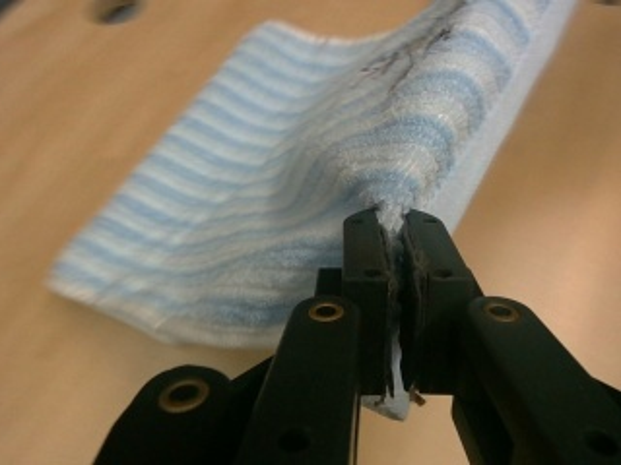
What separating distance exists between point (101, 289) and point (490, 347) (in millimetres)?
285

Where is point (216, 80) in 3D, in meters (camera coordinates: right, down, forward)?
(-0.077, -0.126, 0.356)

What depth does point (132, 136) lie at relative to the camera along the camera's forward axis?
1.172 ft

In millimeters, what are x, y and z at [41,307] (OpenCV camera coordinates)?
(-183, 51, 306)

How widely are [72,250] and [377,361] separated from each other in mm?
282

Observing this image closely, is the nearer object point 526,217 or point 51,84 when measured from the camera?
point 526,217

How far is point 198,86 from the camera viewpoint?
373 millimetres

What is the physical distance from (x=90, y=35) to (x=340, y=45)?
234 millimetres

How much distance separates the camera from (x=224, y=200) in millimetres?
311

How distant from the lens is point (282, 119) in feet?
1.12

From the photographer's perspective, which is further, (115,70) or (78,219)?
(115,70)

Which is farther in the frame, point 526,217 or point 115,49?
point 115,49

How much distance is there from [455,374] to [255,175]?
25.6 cm

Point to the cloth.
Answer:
[259, 194]

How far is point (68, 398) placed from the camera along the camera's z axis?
27.9 cm

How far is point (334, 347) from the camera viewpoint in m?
0.07

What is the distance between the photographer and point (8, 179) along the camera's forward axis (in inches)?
13.79

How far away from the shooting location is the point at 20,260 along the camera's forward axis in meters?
0.32
